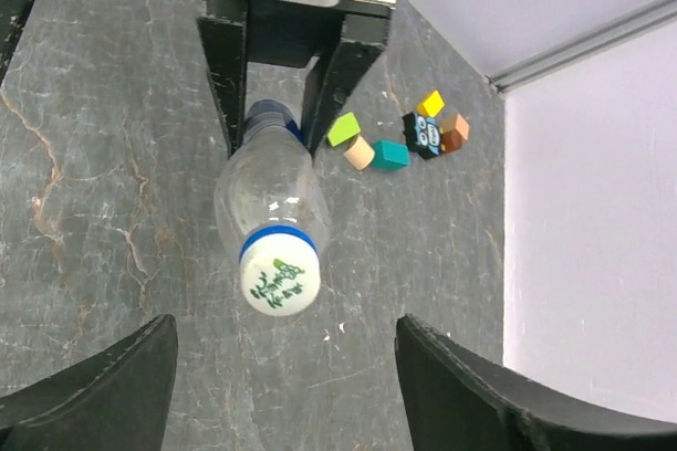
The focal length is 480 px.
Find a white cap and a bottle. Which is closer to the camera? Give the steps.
White cap: pixel (281, 281), depth ≈ 17.4 cm
Bottle: pixel (274, 159), depth ≈ 23.0 cm
Comparison: 17.4 < 23.0
Closer to the camera: white cap
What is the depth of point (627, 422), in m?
0.066
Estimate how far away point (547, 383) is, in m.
0.688
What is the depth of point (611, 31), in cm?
75.3
